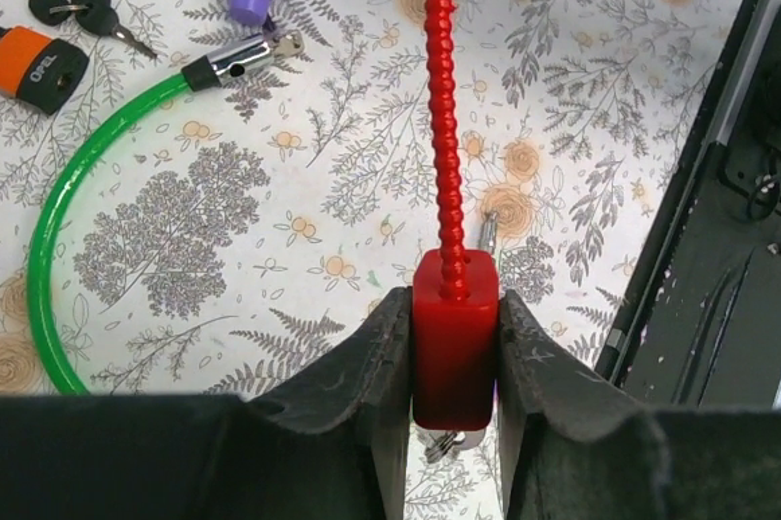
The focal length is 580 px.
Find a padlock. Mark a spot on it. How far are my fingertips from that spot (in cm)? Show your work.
Where the fingertips would meet: pixel (453, 302), depth: about 14.9 cm
Padlock: pixel (34, 67), depth: about 34.7 cm
Ahead = object depth - fingertip depth = 34.7 - 14.9 = 19.8 cm
Right of the fingertips: about -25.8 cm
Down from the fingertips: about -11.7 cm
Straight-line distance = sqrt(ahead^2 + right^2 + down^2) = sqrt(19.8^2 + (-25.8)^2 + (-11.7)^2) = 34.6 cm
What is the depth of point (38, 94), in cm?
34.8
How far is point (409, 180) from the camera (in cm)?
41.1
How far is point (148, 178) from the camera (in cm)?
37.2
